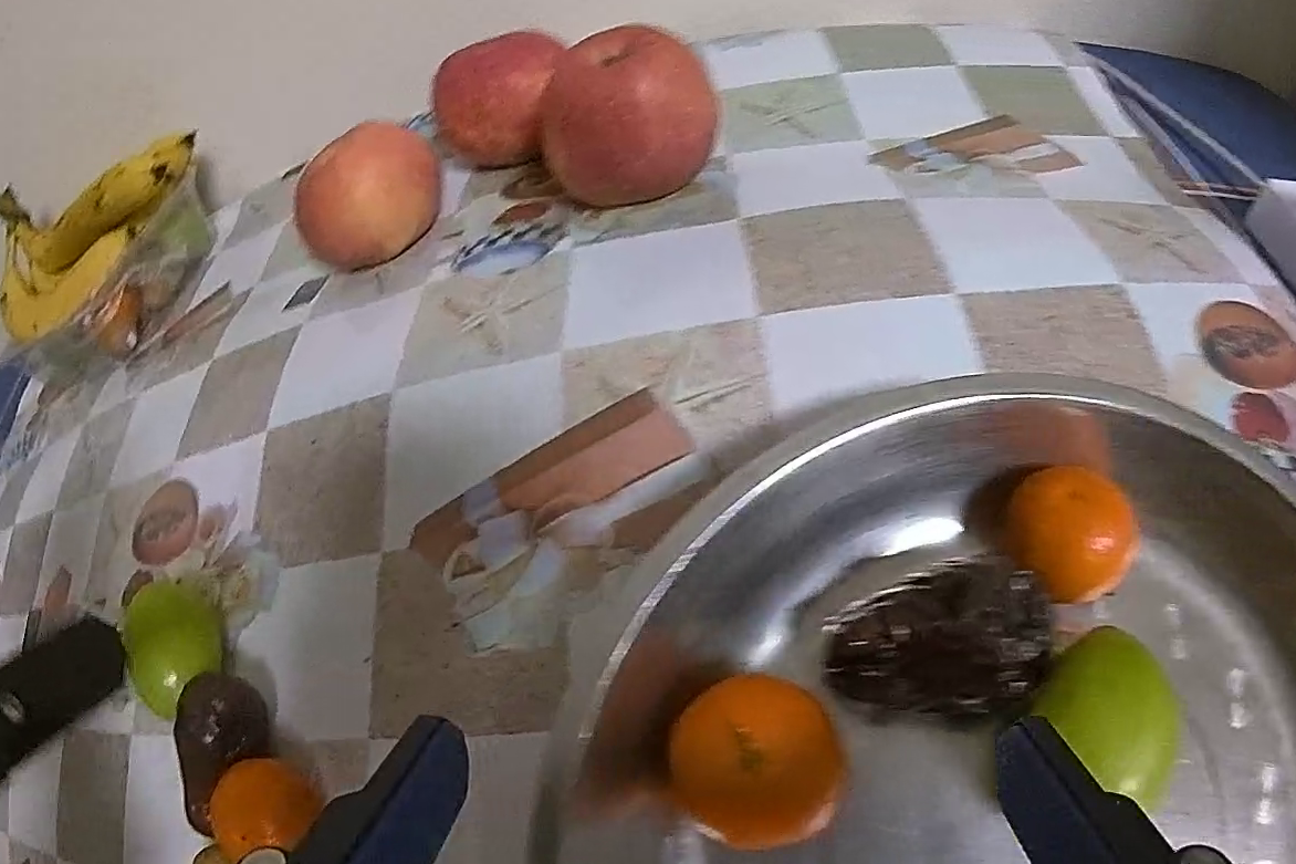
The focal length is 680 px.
Query: Would rotating the camera to the right push the green fruit seen at column 1112, row 716 further from the centre of view?
Result: no
Query: Would a gripper moving from the orange seen at column 759, row 760 to the green fruit seen at column 1112, row 716 need to go leftward in the frame?
Result: no
